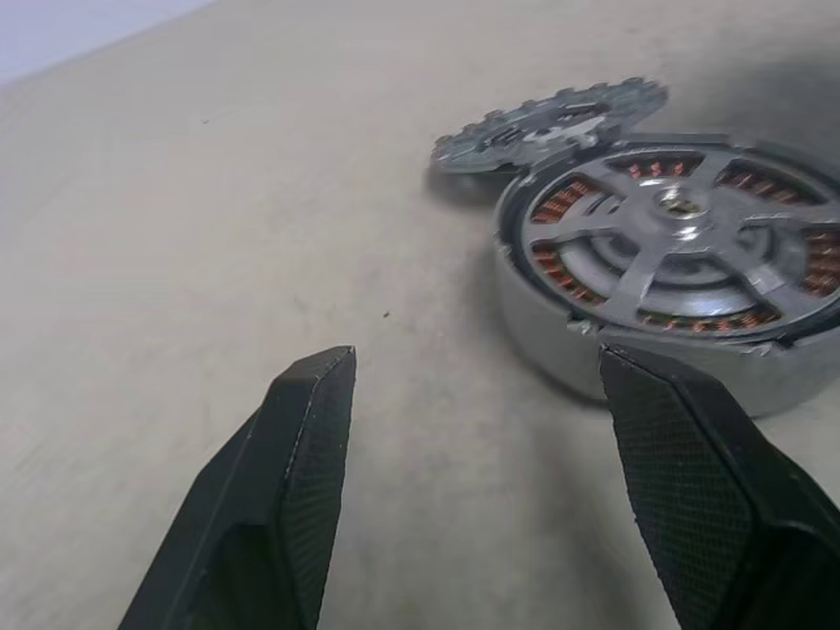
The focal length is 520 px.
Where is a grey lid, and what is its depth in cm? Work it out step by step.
Location: (570, 121)
Opposite edges: (434, 164), (665, 92)
Size in the image = √((665 − 434)² + (164 − 92)²) = 242 px
Physical size ≈ 8.8 cm
Distance = focal length × physical size / size in the image = 520 × 8.8 / 242 = 18.9 cm
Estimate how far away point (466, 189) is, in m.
0.194
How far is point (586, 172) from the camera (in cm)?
15.2
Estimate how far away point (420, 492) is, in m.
0.113
